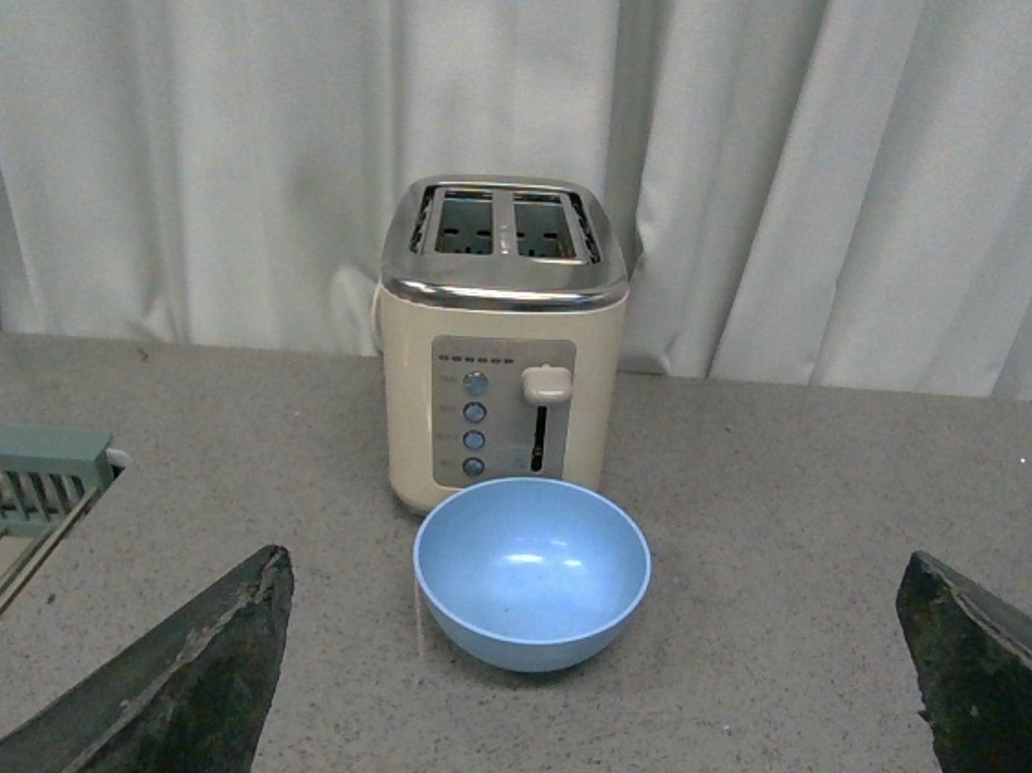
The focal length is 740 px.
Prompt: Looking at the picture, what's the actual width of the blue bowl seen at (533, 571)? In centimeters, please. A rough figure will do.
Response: It measures about 13 cm.

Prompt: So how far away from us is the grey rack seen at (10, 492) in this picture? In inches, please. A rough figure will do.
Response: Depth: 23 in.

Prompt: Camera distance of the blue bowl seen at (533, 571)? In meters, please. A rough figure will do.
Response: I'd say 0.48 m.

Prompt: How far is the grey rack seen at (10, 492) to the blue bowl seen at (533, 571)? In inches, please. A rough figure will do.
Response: Just about 18 in.

